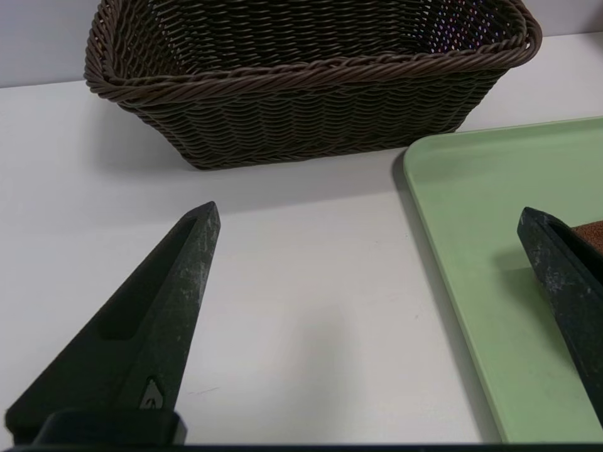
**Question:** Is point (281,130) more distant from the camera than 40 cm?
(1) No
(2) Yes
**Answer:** 1

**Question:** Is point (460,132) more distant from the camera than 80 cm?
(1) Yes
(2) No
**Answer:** 2

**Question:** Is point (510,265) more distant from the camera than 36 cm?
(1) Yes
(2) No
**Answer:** 2

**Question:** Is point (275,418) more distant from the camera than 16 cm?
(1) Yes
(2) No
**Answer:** 1

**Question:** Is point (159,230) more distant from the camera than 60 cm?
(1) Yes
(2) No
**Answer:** 2

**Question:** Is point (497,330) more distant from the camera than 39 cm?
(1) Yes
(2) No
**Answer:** 2

